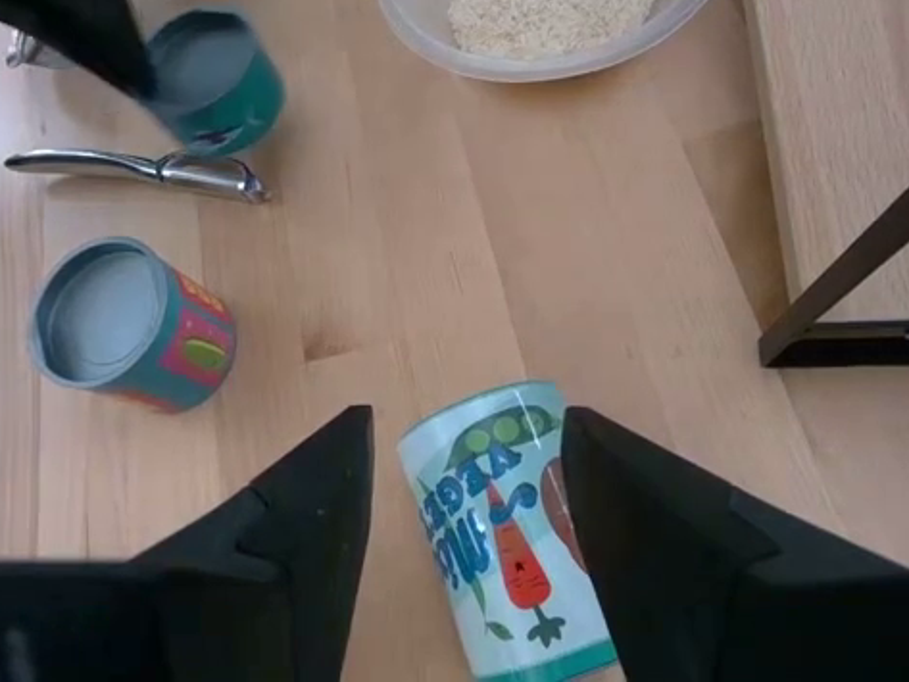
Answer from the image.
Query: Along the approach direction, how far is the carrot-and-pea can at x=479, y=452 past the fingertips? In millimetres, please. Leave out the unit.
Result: 72
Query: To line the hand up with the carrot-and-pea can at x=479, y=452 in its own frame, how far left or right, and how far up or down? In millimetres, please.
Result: right by 9, down by 45
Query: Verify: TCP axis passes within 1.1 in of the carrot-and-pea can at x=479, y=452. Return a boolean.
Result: False
